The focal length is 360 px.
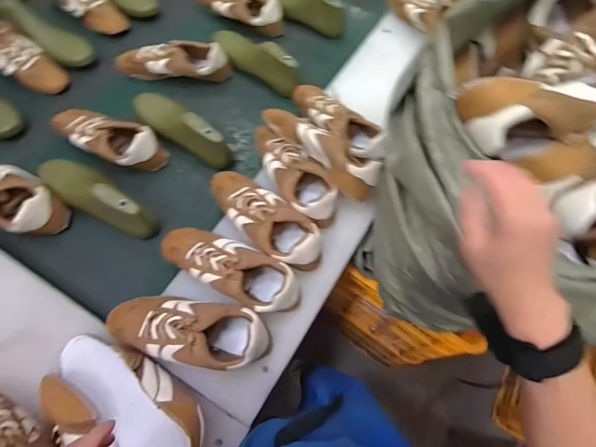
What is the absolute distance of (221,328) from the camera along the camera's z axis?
587 millimetres

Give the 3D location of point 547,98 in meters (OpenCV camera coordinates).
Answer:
(0.271, -0.136, 0.377)

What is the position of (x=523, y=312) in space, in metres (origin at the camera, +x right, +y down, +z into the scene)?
(0.178, 0.070, 0.275)

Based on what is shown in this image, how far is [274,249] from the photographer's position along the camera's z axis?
0.607m

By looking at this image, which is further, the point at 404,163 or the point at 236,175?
the point at 236,175

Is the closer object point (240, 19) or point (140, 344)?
point (140, 344)

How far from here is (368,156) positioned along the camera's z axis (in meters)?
0.684

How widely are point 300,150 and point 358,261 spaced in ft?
0.826

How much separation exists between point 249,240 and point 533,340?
0.447m

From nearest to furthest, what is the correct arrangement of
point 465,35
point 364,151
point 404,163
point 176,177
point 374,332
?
point 404,163
point 465,35
point 364,151
point 176,177
point 374,332

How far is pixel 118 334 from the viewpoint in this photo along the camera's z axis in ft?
1.835

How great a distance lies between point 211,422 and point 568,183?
581mm

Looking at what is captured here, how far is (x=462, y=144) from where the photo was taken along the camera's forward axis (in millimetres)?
428

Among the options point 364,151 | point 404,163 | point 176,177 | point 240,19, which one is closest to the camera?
point 404,163

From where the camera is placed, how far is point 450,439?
1109 mm

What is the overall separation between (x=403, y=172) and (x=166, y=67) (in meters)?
0.650

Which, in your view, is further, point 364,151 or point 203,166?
point 203,166

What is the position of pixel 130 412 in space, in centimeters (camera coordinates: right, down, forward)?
(-22.8, 25.9, 49.5)

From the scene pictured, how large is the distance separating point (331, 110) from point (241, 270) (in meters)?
0.371

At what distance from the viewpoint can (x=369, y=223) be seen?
0.687 metres

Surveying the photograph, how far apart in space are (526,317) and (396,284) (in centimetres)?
35.8

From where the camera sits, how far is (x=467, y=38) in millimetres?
566

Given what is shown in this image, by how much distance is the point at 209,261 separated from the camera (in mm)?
589
